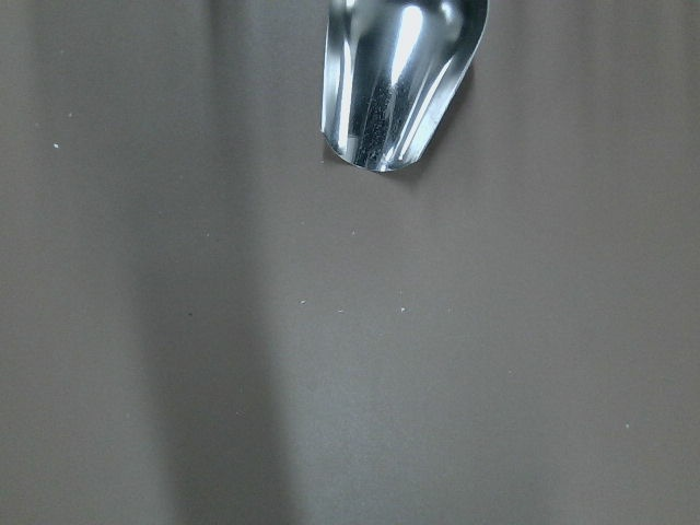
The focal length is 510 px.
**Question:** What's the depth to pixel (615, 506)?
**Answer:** 37.4 centimeters

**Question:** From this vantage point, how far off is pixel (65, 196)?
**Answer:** 34.9 centimeters

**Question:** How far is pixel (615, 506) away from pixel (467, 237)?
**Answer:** 23.0 centimeters

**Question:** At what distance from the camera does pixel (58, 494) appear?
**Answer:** 36.5 centimeters

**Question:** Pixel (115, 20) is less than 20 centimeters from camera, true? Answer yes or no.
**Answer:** no

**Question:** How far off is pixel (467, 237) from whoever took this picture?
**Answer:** 35.6 centimeters

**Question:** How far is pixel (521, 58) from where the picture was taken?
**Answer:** 34.8 centimeters

